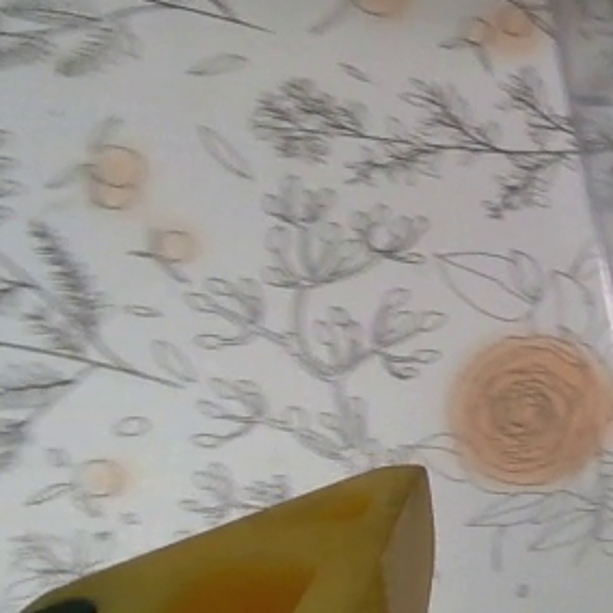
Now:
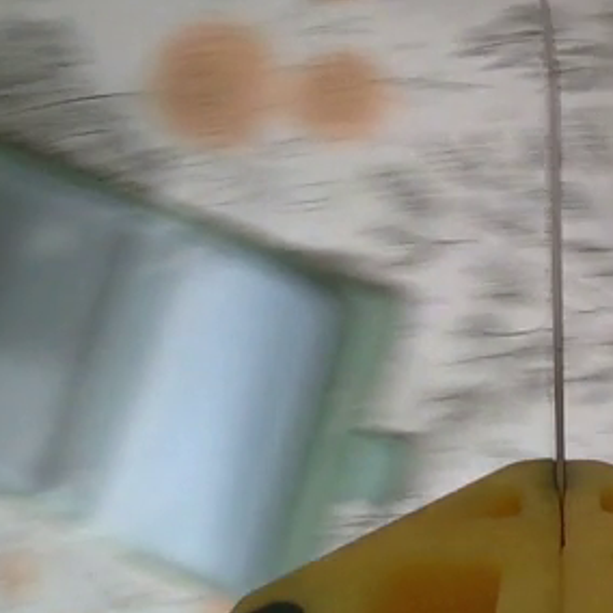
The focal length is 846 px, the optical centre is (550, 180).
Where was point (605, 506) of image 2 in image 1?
on the gripper
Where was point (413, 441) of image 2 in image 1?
out of view
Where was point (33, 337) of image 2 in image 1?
out of view
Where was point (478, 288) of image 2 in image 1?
out of view
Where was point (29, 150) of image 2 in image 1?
out of view
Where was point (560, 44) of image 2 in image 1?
out of view
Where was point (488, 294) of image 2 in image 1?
out of view
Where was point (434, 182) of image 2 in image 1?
out of view
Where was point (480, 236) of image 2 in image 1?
out of view
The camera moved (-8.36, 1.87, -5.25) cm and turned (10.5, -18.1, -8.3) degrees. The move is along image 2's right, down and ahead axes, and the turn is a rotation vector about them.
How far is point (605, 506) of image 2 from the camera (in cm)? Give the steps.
Match in image 1: it moves with the camera, so can't triangulate
Depth ≈ 8.0 cm
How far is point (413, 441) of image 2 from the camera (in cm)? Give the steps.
Match in image 1: out of view, so can't triangulate
Depth ≈ 25.4 cm
